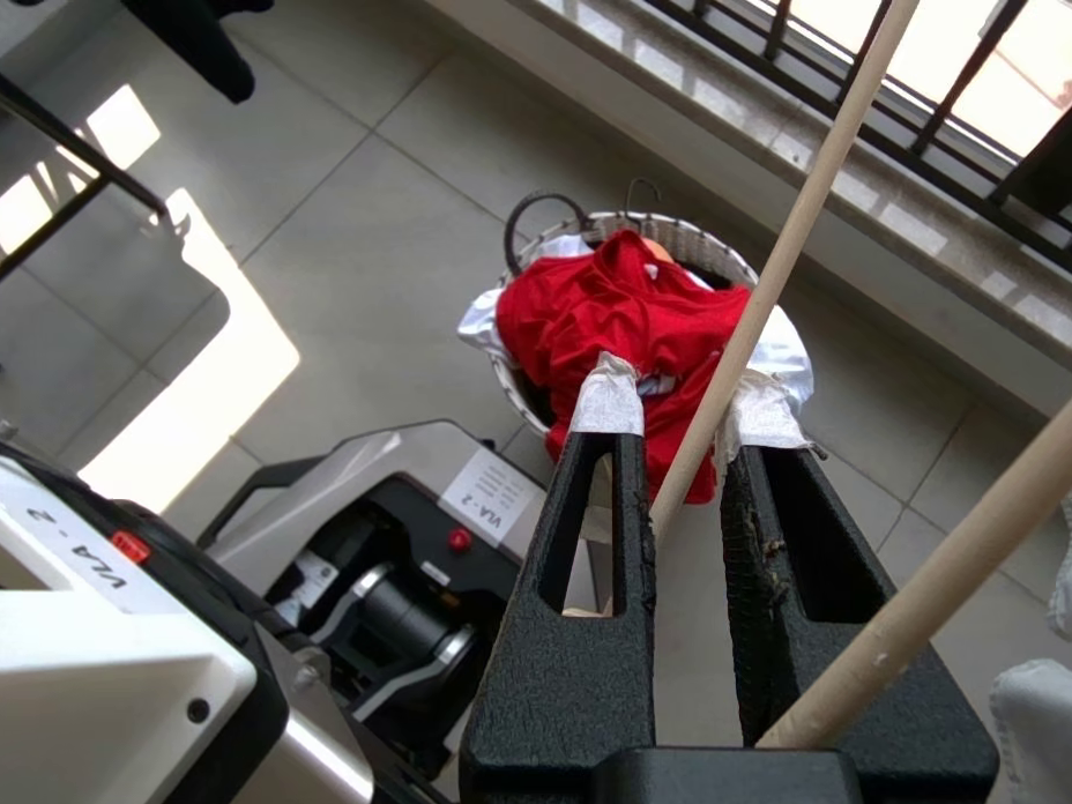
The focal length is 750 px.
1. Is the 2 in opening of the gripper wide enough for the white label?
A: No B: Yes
A
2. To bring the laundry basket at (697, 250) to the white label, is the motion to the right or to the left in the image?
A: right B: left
B
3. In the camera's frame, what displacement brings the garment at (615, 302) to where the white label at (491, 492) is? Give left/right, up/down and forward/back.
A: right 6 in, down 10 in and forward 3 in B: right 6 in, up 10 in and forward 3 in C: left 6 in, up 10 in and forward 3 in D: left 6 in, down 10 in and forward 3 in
D
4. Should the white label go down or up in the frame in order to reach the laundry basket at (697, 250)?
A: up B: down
A
